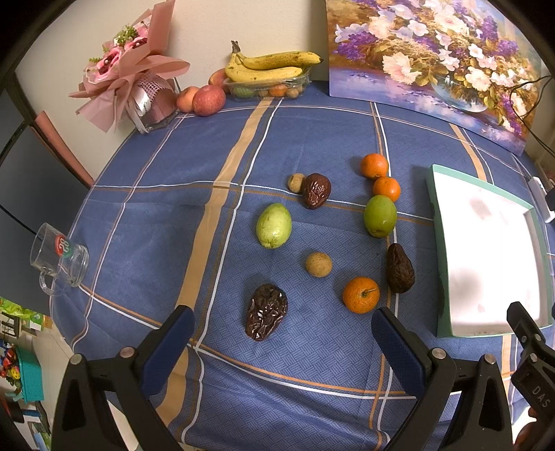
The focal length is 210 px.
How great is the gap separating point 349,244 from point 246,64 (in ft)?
1.475

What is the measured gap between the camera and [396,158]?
0.277 m

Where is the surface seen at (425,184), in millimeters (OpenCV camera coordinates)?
(214, -89, 253)

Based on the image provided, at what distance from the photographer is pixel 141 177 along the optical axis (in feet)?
1.104

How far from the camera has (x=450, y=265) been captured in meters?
0.200

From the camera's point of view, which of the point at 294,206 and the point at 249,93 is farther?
the point at 249,93

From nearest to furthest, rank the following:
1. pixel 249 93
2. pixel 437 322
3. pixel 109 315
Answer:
pixel 437 322
pixel 109 315
pixel 249 93

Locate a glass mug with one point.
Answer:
(59, 258)

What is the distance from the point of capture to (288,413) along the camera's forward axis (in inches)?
6.30

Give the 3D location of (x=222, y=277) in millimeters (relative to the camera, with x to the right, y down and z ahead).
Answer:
(-66, 37, 233)

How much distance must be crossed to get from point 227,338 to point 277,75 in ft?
1.532

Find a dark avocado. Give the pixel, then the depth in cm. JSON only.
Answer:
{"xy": [400, 269], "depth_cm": 18.4}

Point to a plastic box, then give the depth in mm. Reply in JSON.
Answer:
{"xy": [254, 91], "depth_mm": 380}

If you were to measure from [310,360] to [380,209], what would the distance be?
171mm

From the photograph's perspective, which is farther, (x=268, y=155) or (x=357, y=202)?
(x=268, y=155)

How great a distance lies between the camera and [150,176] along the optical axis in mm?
331

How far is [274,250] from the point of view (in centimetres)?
24.0

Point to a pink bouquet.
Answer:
(135, 83)

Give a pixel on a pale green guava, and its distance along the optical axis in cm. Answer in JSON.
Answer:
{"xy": [273, 226], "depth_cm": 21.7}

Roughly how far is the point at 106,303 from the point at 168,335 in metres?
0.276

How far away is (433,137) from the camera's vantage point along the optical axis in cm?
29.0

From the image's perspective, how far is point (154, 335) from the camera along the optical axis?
0.072 m

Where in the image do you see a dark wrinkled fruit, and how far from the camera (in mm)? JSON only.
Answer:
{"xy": [266, 311], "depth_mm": 189}
